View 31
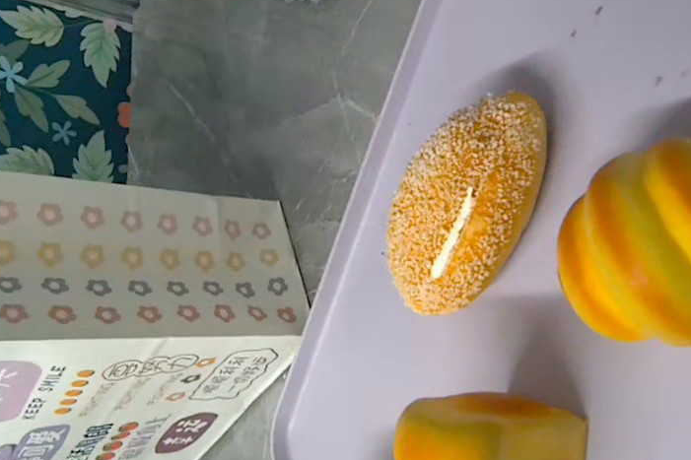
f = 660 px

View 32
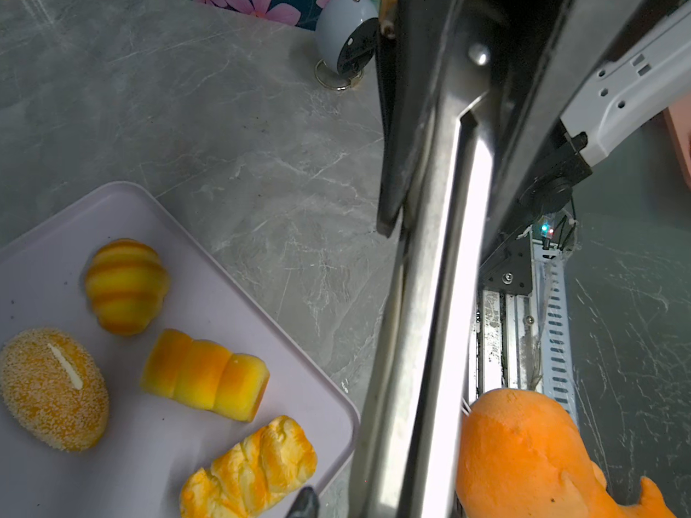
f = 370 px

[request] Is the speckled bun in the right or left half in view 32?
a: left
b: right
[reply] a: left
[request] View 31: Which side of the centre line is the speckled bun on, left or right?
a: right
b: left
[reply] a: right
